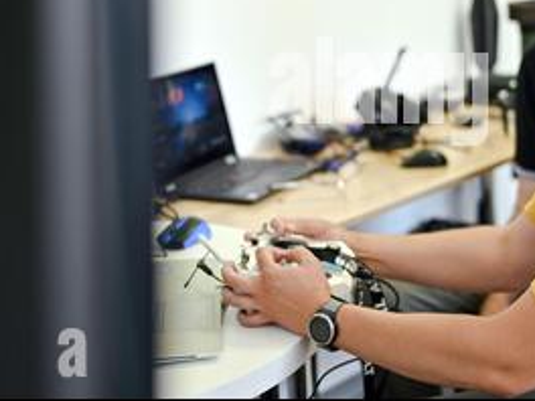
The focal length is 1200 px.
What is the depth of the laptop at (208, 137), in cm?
209.2
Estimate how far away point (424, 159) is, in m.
2.27
